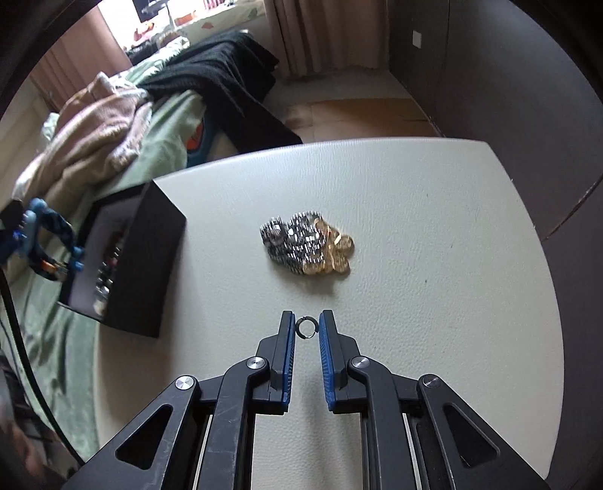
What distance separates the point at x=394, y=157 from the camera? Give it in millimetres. 195 mm.
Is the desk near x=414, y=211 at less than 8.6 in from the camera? Yes.
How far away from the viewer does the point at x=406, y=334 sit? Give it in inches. 5.3 in.
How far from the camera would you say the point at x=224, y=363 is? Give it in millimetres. 147 mm.
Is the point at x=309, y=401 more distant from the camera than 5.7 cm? Yes.
